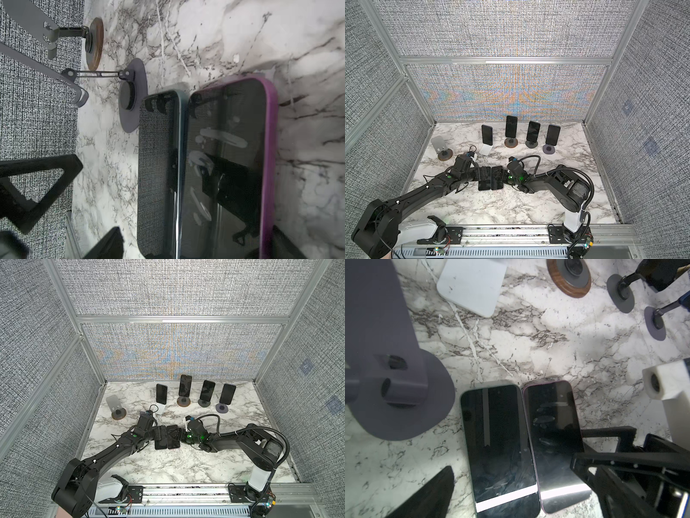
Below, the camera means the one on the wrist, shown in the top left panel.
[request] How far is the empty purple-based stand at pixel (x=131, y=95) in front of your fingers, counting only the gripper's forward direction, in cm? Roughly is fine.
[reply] Approx. 15 centimetres.
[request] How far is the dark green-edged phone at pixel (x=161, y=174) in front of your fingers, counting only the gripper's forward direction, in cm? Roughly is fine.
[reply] Approx. 7 centimetres.
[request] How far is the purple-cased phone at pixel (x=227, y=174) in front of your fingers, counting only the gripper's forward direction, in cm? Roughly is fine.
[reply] Approx. 2 centimetres.
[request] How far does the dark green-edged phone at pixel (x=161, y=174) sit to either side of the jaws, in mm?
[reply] Left: 25 millimetres.
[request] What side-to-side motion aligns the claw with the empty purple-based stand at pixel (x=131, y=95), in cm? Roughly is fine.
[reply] Left: 7 centimetres.
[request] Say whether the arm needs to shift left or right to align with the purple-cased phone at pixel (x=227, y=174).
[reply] Right.
